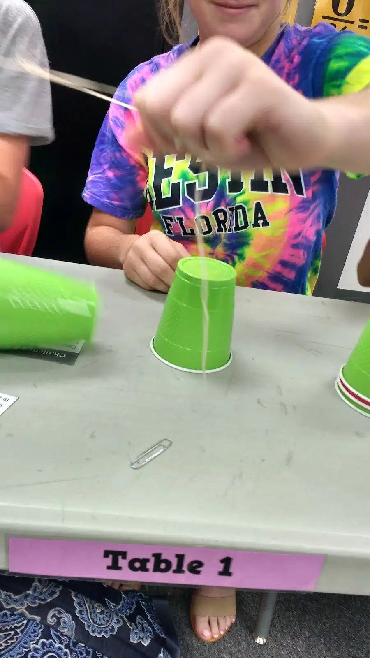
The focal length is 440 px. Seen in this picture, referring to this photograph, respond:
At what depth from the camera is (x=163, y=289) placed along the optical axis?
0.63 metres

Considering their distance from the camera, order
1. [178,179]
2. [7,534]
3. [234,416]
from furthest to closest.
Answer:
[178,179] → [234,416] → [7,534]

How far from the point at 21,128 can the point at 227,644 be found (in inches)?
37.6

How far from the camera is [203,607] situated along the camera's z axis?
0.75 meters

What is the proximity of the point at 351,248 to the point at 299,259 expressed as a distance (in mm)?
1088

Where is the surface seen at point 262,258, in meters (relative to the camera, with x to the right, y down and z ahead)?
(0.13, -0.12, 0.76)

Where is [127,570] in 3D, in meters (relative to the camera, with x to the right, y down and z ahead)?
(-0.04, 0.18, 0.33)

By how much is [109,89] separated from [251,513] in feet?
3.54

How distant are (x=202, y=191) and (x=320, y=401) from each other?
1.42ft

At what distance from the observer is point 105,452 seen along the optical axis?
345 millimetres

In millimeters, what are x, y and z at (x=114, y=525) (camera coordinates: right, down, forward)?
(-46, 129, 288)

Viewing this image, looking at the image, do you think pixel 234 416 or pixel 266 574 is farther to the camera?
pixel 234 416

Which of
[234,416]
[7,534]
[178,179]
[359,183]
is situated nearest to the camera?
[7,534]

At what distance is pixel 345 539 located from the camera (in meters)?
0.30

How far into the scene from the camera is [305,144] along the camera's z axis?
1.17ft

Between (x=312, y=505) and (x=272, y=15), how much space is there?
0.69 meters

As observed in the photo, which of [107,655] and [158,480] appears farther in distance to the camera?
[107,655]

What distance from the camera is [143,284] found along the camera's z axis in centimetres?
63

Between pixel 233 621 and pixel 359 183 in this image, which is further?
pixel 359 183

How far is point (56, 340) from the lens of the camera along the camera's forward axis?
0.46m

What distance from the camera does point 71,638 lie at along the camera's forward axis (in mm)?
555

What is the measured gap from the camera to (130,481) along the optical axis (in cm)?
32

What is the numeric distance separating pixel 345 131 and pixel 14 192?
0.55 metres
